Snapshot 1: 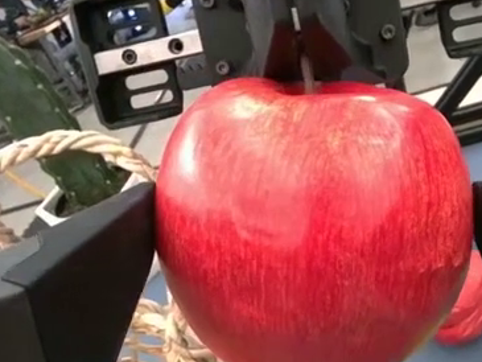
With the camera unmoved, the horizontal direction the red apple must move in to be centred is left.
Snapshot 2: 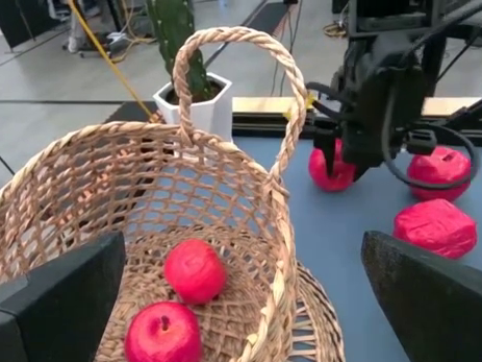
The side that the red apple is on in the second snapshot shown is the left.
